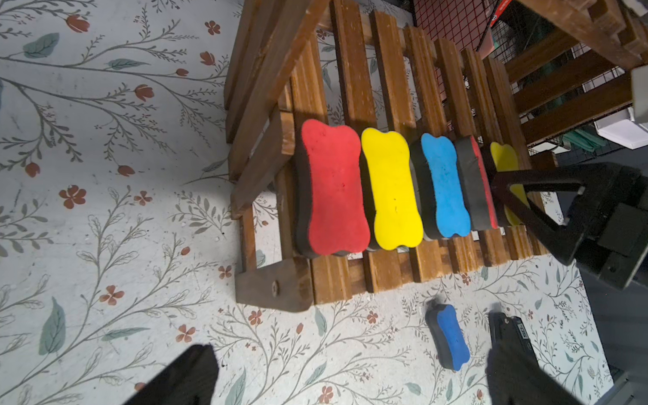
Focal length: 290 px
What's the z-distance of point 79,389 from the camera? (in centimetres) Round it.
~22 centimetres

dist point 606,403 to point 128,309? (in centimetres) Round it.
~78 centimetres

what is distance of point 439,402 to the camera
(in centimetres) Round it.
~35 centimetres

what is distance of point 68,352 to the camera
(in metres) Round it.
~0.22 metres

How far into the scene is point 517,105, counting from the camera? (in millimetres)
~303 millimetres

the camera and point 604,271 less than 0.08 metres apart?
No

